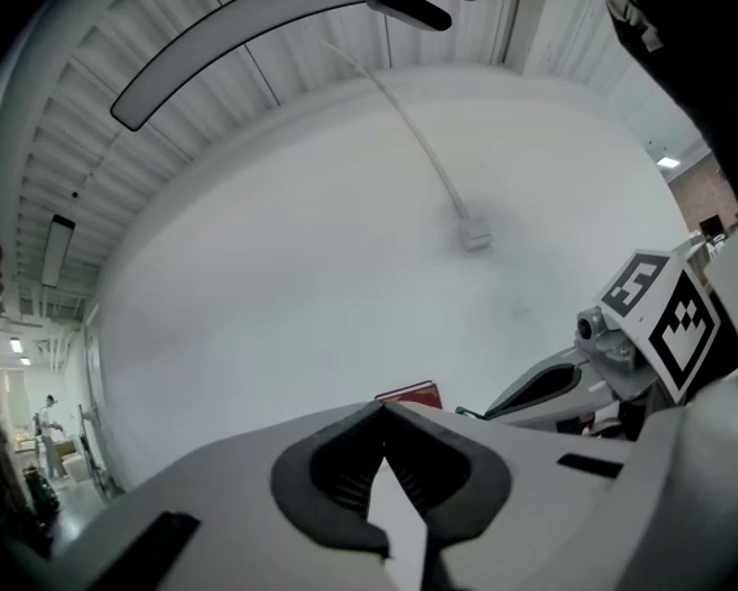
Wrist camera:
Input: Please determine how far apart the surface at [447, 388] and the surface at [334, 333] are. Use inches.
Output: 13.7in
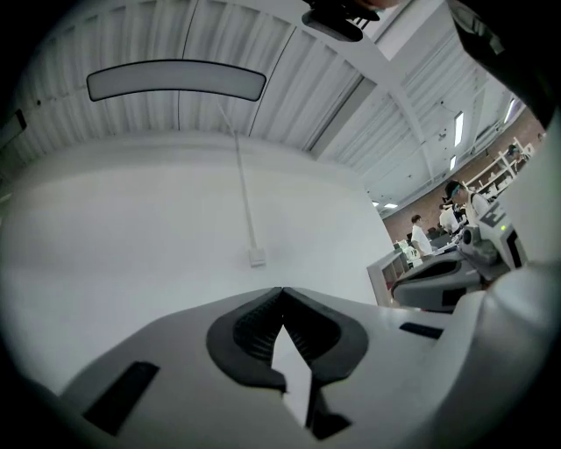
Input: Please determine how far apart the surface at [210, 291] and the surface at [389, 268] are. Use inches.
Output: 61.1in
